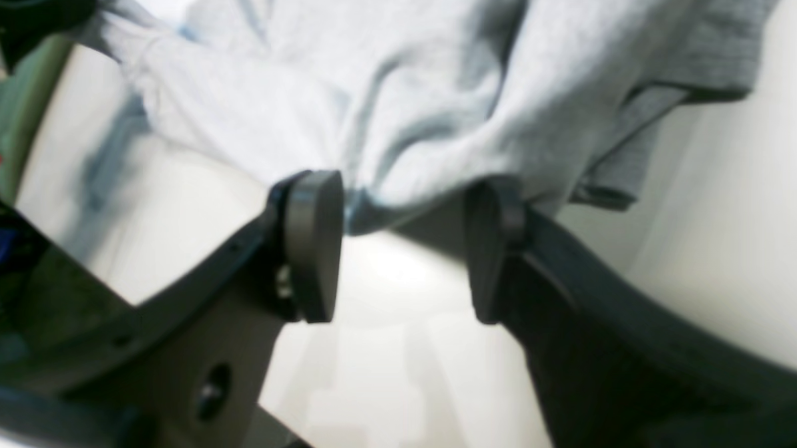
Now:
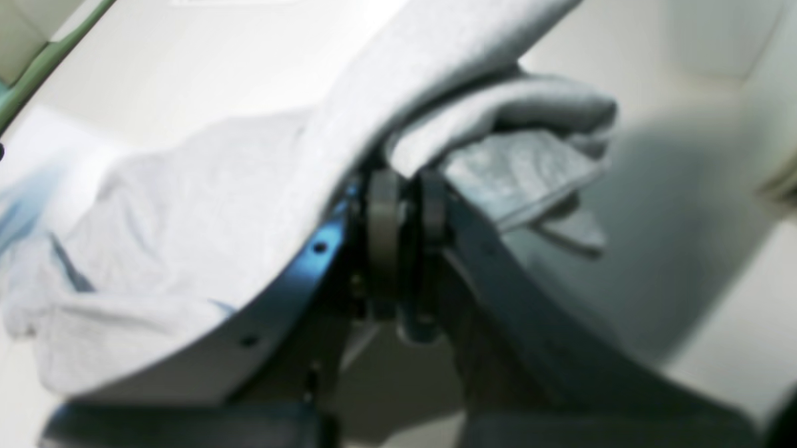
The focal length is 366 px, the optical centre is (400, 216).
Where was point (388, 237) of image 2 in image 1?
moved
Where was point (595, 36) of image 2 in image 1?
out of view
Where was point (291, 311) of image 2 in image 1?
on the gripper
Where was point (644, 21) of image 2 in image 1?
out of view
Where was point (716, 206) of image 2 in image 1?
out of view
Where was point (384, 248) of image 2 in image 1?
moved
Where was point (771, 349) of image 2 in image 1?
out of view
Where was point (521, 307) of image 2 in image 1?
on the gripper
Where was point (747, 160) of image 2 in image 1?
out of view
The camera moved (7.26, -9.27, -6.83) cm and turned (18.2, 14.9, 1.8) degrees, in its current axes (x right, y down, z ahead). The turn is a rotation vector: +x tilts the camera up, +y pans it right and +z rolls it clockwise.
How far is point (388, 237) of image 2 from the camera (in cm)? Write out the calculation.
Same point in image 1: it moved, so can't triangulate
Estimated depth ≈ 9.4 cm
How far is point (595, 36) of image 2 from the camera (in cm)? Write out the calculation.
Same point in image 1: out of view, so can't triangulate
Estimated depth ≈ 34.4 cm
